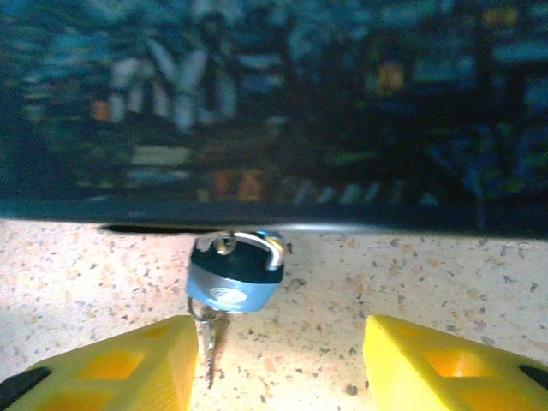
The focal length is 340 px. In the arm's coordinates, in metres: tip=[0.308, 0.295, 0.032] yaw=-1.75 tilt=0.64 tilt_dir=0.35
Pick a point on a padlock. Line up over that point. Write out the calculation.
Padlock: pixel (236, 267)
Spot straight below the gripper: (300, 317)
Gap right in the picture ≈ -0.008 m
Gap up in the picture ≈ 0.019 m
Picture right, in the arm's axes = (cos(yaw), sin(yaw)) = (cos(-1.75), sin(-1.75)) = (-0.178, -0.984)
Picture up, in the arm's axes = (-sin(yaw), cos(yaw)) = (0.984, -0.178)
Move = gap right · picture right + gap up · picture up = -0.008 · (-0.178, -0.984) + 0.019 · (0.984, -0.178) = (0.020, 0.004) m
New position = tip + move = (0.308, 0.295) + (0.020, 0.004) = (0.328, 0.299) m
Distance to move = √(0.020² + 0.004²) = 0.02040 m
Lined up before moving (within 0.02 m)? 0.02040 ≥ 0.02, so no
